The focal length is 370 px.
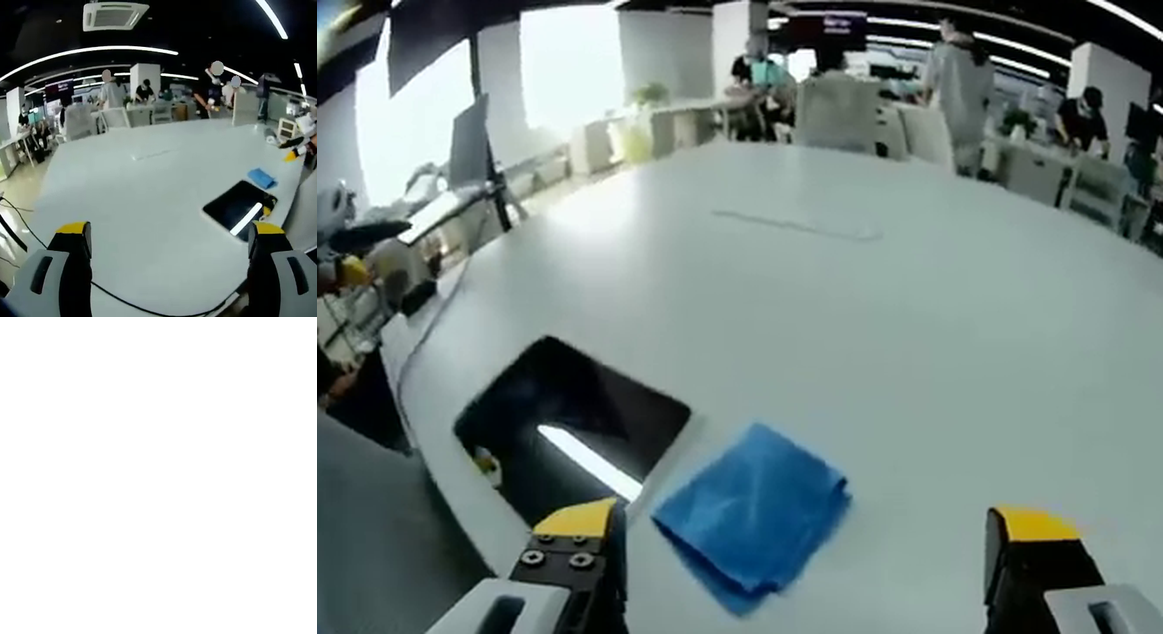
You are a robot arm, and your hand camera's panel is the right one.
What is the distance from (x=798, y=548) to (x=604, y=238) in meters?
0.55

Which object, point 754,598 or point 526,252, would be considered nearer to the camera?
point 754,598

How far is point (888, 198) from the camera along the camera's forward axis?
67.1 centimetres

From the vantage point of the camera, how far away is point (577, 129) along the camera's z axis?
3.98 metres

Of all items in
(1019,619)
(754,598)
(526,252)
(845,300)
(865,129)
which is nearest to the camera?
(1019,619)

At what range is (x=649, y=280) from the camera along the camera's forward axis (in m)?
0.46

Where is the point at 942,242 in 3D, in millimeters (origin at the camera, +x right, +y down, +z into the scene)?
(316, -125, 511)

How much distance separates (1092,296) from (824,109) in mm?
1926

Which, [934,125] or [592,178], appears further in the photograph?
[592,178]

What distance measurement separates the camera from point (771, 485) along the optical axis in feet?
0.71

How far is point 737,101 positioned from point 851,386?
4175 millimetres

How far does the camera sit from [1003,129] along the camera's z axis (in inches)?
84.43

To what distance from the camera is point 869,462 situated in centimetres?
23.6

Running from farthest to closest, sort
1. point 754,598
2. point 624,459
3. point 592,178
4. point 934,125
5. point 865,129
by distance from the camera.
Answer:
1. point 592,178
2. point 865,129
3. point 934,125
4. point 624,459
5. point 754,598

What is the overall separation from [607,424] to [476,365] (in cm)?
22.9

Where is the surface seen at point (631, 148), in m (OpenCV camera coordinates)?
(-1.304, -1.954, 3.825)

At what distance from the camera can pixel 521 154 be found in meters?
3.80

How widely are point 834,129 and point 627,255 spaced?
6.174 ft

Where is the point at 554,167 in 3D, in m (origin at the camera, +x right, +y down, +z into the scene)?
(-2.551, -2.033, 4.234)

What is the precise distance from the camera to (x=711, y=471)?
23.2cm

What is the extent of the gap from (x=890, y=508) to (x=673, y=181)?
2.672 ft

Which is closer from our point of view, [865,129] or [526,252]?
[526,252]

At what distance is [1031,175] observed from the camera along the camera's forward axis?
188.3 cm
